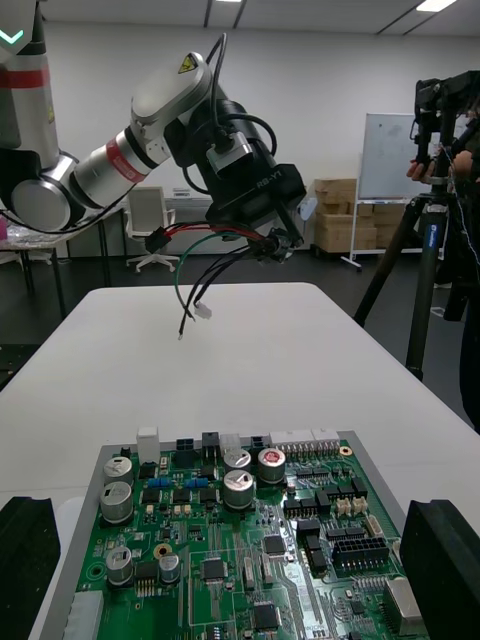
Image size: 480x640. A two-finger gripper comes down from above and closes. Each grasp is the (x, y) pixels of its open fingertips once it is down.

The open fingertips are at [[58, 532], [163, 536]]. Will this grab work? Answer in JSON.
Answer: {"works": false, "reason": "slips"}

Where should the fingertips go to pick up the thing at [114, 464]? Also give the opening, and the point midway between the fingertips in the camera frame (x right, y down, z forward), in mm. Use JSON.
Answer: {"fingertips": [[85, 499], [153, 491]], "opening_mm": 40, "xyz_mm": [-69, 106, 237]}

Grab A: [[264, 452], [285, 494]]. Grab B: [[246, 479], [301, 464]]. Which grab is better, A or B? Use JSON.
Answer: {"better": "A", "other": "blocked"}

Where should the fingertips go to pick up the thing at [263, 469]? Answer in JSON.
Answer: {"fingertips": [[275, 447], [280, 504]]}

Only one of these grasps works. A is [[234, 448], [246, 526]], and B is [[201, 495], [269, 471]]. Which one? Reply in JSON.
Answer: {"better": "A", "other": "blocked"}

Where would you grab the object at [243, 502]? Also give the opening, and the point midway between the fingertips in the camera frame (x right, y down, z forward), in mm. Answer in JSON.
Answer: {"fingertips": [[237, 534], [238, 444]], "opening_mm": 76, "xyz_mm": [2, 102, 247]}

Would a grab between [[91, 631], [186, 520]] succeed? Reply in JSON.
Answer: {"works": false, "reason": "slips"}

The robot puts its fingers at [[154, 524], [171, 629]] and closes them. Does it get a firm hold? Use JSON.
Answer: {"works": true}

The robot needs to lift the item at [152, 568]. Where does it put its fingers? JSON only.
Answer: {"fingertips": [[63, 579], [222, 562]]}

